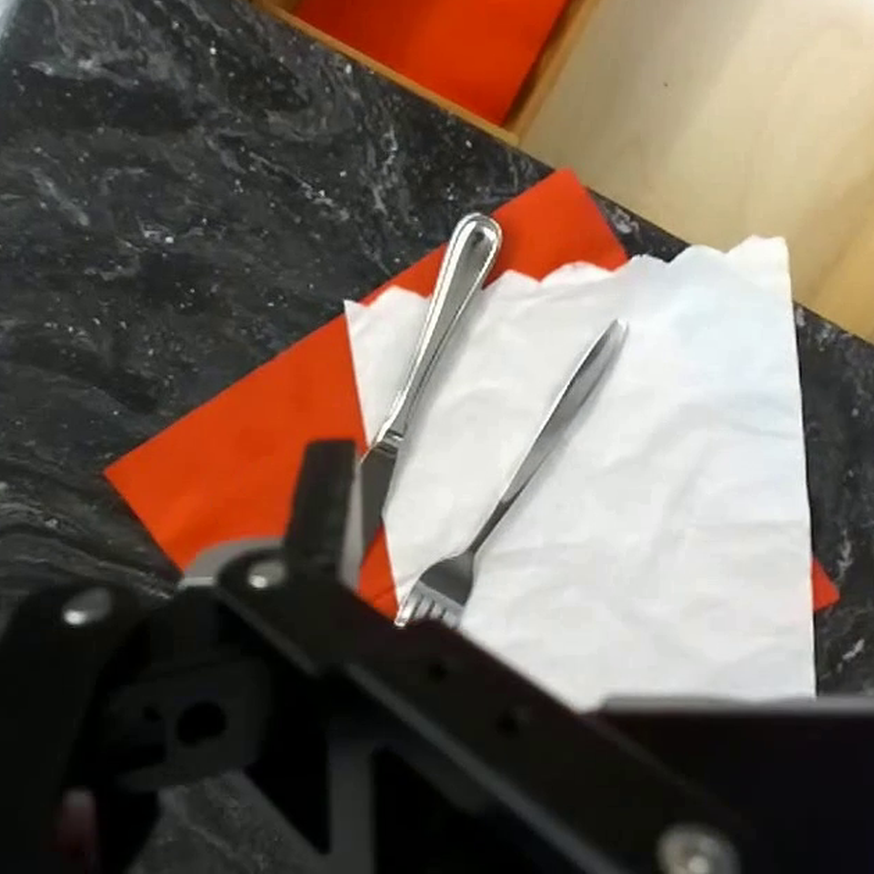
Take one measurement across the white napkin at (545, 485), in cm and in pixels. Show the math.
Real size ≈ 18.9 cm
Endpoints: (390, 497), (803, 466)
Apparent size = √((803 - 390)² + (497 - 466)²) = 414 px
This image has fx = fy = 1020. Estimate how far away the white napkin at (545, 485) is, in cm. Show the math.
Distance from the camera = focal length × real size / apparent size = 1020 × 18.9 / 414 = 46.6 cm
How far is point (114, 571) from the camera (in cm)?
48.1
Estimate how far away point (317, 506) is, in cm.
13.3
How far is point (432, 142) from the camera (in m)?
0.434
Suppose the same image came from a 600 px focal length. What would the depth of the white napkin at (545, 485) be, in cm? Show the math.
Distance from the camera = focal length × real size / apparent size = 600 × 18.9 / 414 = 27.4 cm
